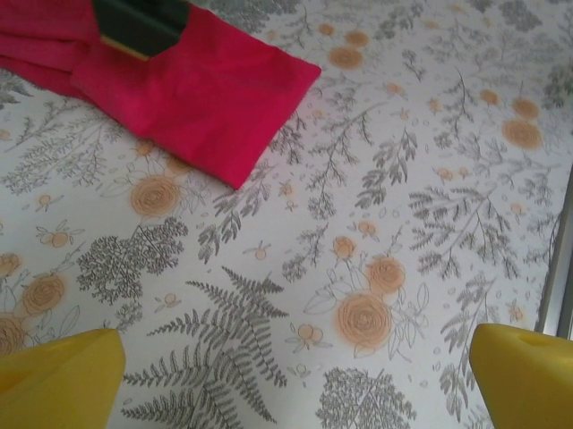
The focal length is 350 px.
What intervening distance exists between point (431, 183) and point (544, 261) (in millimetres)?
109

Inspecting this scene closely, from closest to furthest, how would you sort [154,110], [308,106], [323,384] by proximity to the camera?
[323,384], [154,110], [308,106]

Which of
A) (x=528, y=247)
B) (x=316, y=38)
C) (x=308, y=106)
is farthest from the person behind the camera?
(x=316, y=38)

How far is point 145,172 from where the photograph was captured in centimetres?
30.2

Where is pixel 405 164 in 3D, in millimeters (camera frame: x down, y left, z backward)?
(-48, -107, -324)

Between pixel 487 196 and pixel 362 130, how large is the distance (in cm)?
12.9

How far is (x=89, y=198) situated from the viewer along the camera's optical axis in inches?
11.29

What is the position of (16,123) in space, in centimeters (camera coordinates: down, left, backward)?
(-8.5, 25.4, -32.1)

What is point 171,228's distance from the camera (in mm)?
278

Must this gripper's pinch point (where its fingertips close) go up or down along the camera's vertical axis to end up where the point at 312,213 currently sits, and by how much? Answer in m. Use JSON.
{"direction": "up", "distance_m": 0.036}

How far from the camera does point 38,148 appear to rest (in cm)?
30.9

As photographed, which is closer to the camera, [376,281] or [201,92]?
[376,281]

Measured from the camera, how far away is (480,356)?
0.09 metres

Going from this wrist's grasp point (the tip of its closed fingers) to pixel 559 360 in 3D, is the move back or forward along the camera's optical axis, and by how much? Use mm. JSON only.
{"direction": "back", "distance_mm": 24}

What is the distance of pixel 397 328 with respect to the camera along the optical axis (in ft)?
0.82

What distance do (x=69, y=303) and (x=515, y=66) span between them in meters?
0.51

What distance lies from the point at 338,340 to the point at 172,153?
0.21m

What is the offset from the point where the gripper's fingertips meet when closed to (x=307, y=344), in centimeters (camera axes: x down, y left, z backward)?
(5.5, -1.1, -14.7)

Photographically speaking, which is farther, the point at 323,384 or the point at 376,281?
the point at 376,281

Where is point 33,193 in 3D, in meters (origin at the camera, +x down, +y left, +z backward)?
(-0.018, 0.212, -0.286)

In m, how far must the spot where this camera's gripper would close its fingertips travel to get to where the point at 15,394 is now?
0.06

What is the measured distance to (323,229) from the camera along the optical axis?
285mm

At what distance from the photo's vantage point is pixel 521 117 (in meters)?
0.36

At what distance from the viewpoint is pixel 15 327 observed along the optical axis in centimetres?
23.5

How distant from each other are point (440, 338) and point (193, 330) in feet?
0.57

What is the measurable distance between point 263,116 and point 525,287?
25.8 centimetres
